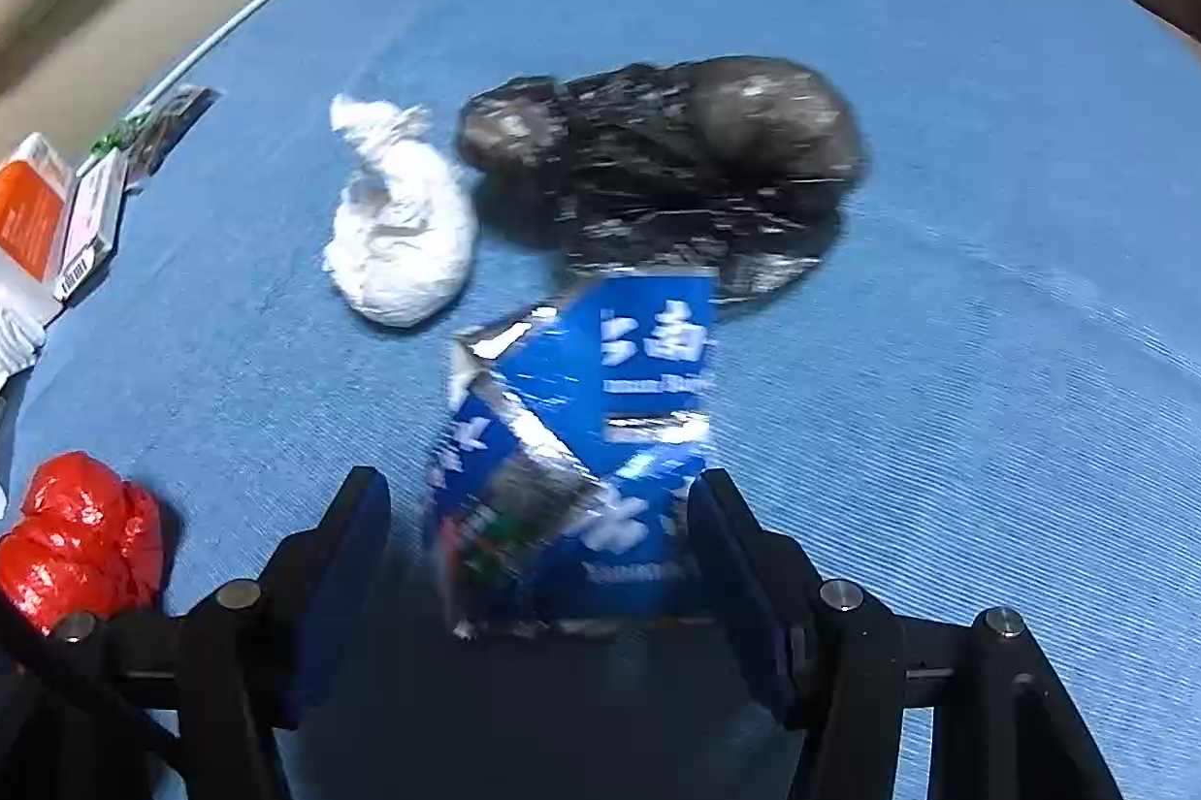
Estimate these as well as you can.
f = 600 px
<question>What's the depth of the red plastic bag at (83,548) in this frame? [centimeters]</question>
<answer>Roughly 12.5 cm</answer>
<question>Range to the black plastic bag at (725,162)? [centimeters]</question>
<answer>Roughly 14.9 cm</answer>
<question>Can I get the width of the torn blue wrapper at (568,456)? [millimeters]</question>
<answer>Roughly 55 mm</answer>
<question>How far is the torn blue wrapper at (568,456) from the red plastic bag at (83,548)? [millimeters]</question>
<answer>Roughly 141 mm</answer>
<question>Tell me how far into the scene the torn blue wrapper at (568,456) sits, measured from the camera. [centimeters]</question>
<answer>Roughly 11.3 cm</answer>
